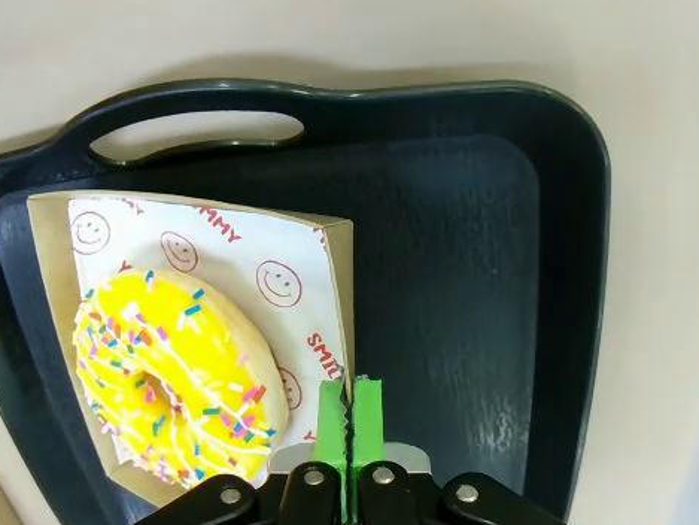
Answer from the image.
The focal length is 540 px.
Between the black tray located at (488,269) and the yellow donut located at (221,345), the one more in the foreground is the yellow donut.
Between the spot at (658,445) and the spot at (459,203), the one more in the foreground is the spot at (459,203).
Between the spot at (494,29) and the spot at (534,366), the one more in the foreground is the spot at (494,29).
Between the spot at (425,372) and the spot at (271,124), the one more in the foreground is the spot at (271,124).
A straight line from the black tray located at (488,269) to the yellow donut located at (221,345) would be 10.3 cm long.
